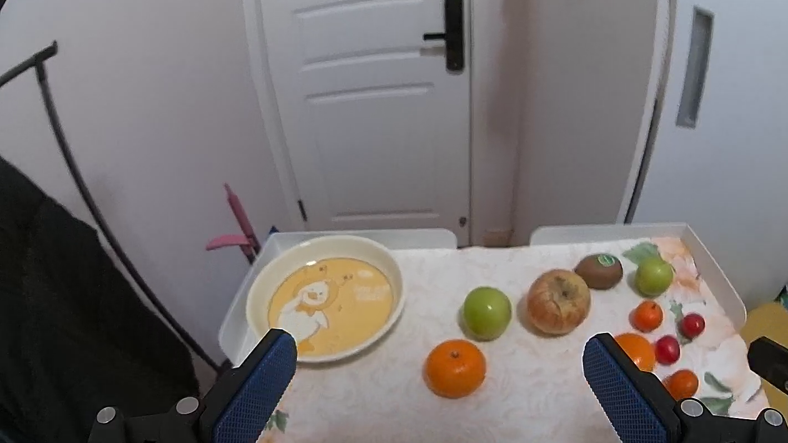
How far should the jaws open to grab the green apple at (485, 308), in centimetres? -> That'd be about 5.2 centimetres.
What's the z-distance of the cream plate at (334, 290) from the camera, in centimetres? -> Its depth is about 41.4 centimetres.
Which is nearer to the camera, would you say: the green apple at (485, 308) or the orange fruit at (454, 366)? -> The orange fruit.
